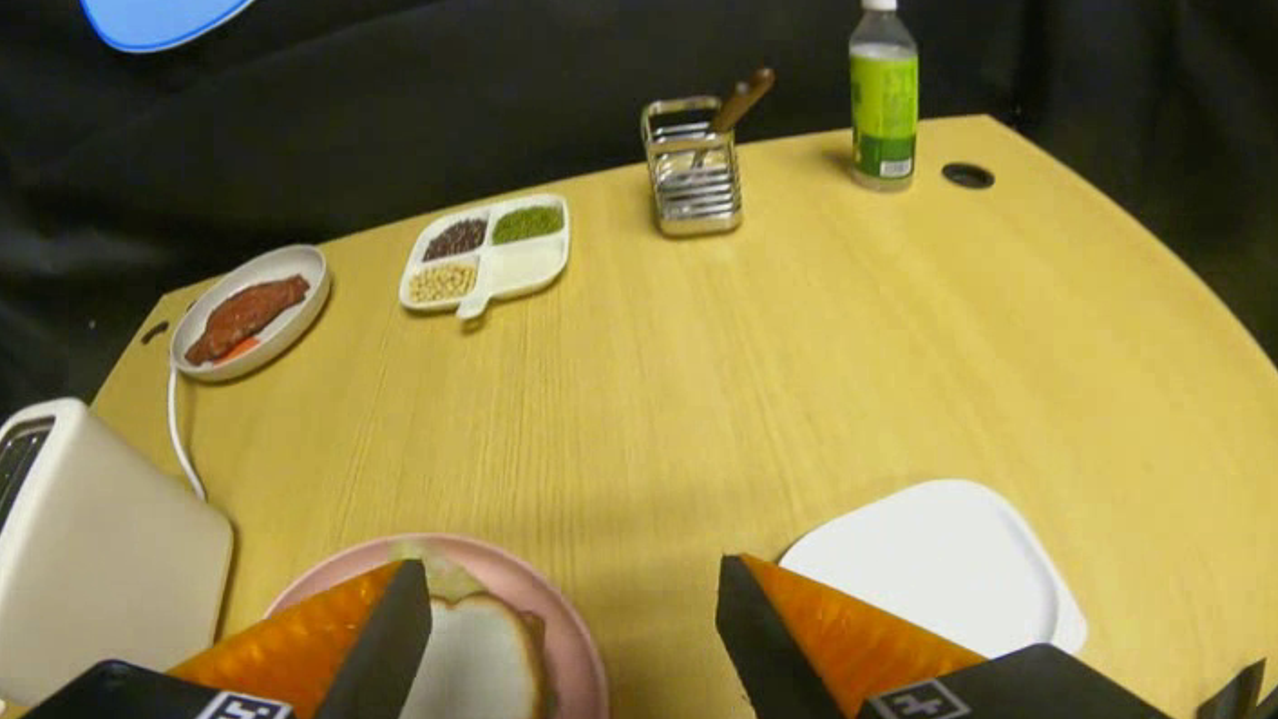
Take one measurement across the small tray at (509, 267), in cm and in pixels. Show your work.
True span ≈ 16.1 cm
Opposite edges: (400, 281), (568, 239)
Span in the image = √((568 - 400)² + (281 - 239)²) = 173 px
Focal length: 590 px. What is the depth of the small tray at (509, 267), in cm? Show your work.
Depth = focal length · true span / span in the image = 590 · 16.1 / 173 = 54.9 cm
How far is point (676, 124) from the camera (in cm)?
51.8
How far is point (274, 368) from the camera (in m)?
0.499
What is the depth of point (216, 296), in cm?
61.7
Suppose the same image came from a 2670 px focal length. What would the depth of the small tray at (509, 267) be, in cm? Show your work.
Depth = focal length · true span / span in the image = 2670 · 16.1 / 173 = 248.5 cm
